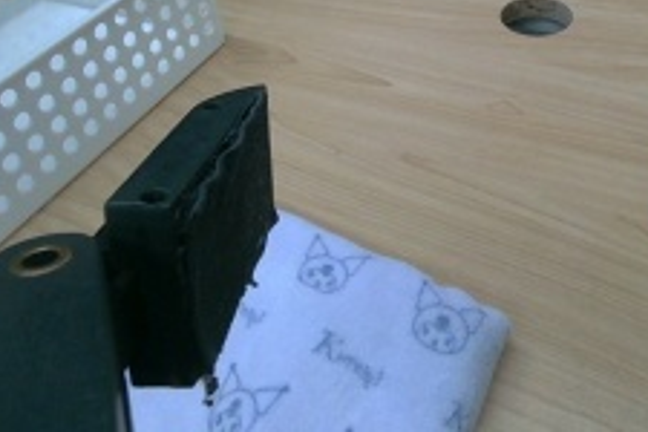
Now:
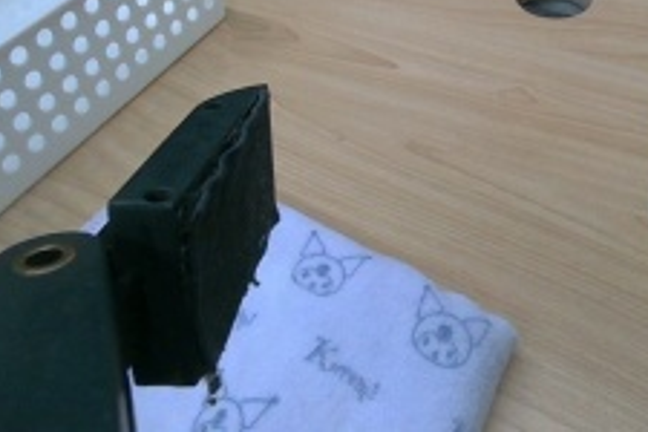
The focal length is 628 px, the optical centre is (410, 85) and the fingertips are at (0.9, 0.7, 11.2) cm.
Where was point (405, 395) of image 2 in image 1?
[408, 380]
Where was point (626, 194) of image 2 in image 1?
[610, 196]
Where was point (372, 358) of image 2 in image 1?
[376, 348]
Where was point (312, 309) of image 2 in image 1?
[319, 305]
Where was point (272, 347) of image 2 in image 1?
[281, 340]
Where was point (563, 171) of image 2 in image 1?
[549, 176]
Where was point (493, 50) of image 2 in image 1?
[481, 67]
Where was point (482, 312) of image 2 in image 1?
[477, 304]
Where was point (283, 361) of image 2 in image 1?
[292, 353]
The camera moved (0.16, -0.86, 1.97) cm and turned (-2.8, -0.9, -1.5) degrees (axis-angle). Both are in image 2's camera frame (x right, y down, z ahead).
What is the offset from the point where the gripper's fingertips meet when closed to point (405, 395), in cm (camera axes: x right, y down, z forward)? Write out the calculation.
In image 1: (408, 380)
Lens distortion: small
With the camera's turn undone = (408, 380) rotated by (2.8, 0.9, 1.5) degrees = (411, 343)
Disparity in y = 343 - 395 = -52 px
Pixels from centre = 343 - 85 = 258 px
Depth = (focal length * move down - pixels from centre * move ahead) / disparity = (628 * (-0.86) - 258 * 1.97) / (-52) = (-540.08 - 508.26) / (-52) = -1048.34 / (-52) = 20.2 cm
Right of the camera = (x - centre x) * depth / focal length = (405 - 410) * 20.2 / 628 = -0.2 cm
Down from the camera = (y - centre y) * depth / focal length = (395 - 85) * 20.2 / 628 = 10.0 cm
Offset = (right, down, depth) - fingertips = (-0.2, 10.0, 20.2) - (0.9, 0.7, 11.2) = (-1.1, 9.3, 9.0) cm
Between the fingers? no
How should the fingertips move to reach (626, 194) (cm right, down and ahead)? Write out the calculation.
In image 1: (610, 196)
Lens distortion: small
With the camera's turn undone = (610, 196) rotated by (2.8, 0.9, 1.5) degrees = (617, 170)
Disparity in y = 170 - 194 = -24 px
Pixels from centre = 170 - 85 = 85 px
Depth = (focal length * move down - pixels from centre * move ahead) / disparity = (628 * (-0.86) - 85 * 1.97) / (-24) = (-540.08 - 167.45) / (-24) = -707.53 / (-24) = 29.5 cm
Right of the camera = (x - centre x) * depth / focal length = (626 - 410) * 29.5 / 628 = 10.1 cm
Down from the camera = (y - centre y) * depth / focal length = (194 - 85) * 29.5 / 628 = 5.1 cm
Offset = (right, down, depth) - fingertips = (10.1, 5.1, 29.5) - (0.9, 0.7, 11.2) = (9.2, 4.4, 18.3) cm
Between the fingers? no
